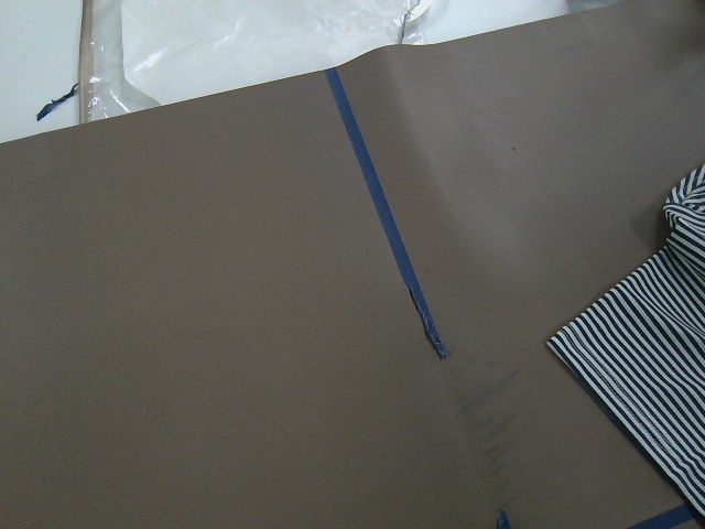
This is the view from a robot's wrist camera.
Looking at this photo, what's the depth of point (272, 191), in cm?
approximately 39.3 centimeters
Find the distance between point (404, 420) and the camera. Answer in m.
approximately 0.344 meters
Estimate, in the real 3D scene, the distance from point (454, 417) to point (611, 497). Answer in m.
approximately 0.114 meters
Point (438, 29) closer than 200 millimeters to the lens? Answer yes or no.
no
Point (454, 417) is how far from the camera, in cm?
approximately 34.6 centimeters
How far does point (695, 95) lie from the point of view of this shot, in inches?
approximately 17.7 inches
